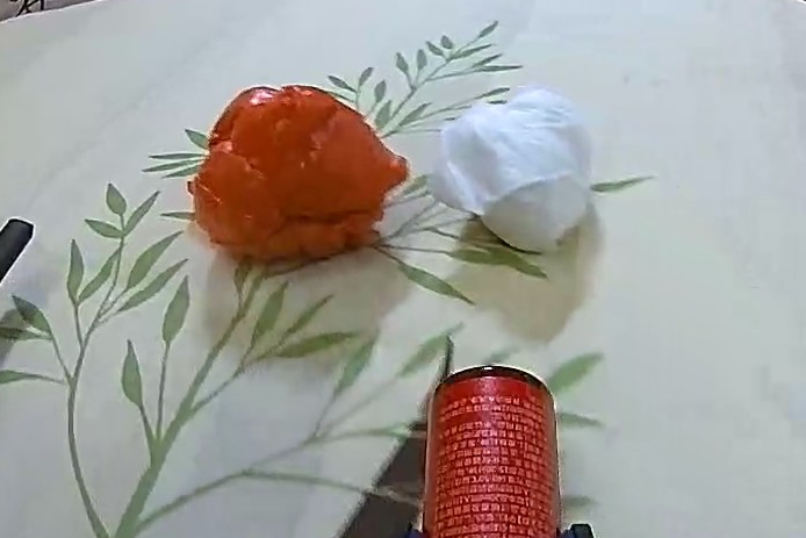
<question>Pushing the red bottle at (493, 517) in a straight line until it touches the orange wad at (295, 180): which way does the red bottle at (493, 517) travel in the camera's view, left or right?</question>
<answer>left</answer>
<question>If a robot correctly reported which side of the red bottle at (493, 517) the orange wad at (295, 180) is on, what did it report, right or left?</question>
<answer>left</answer>
